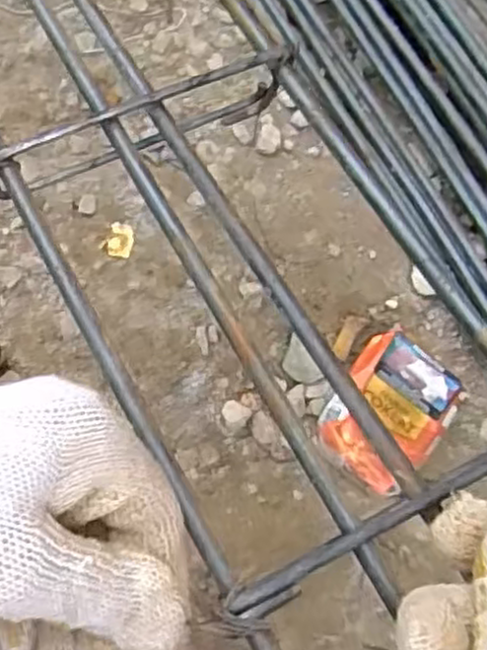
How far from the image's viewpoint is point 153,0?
20.66 inches

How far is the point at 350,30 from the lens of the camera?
1.741ft

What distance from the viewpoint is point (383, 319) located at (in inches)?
19.67

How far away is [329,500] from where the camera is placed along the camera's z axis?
26.5 cm

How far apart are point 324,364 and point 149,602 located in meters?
0.106

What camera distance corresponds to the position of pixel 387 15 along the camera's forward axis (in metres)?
0.525

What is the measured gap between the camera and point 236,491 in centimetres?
44.4

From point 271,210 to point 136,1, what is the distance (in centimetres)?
18.8

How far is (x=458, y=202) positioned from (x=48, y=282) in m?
0.286

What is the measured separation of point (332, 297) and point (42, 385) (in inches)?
11.11

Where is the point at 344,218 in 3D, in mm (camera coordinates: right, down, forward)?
(67, -73, 510)

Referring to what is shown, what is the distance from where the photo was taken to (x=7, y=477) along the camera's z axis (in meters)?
0.206

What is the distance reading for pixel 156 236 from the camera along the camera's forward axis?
0.473 meters

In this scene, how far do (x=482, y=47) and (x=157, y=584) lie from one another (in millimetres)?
452

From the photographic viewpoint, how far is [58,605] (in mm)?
208

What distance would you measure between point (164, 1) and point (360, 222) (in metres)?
0.217

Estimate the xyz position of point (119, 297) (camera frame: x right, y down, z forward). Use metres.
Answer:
(-0.079, -0.018, 0.459)

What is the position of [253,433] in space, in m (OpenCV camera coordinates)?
(0.004, 0.064, 0.454)
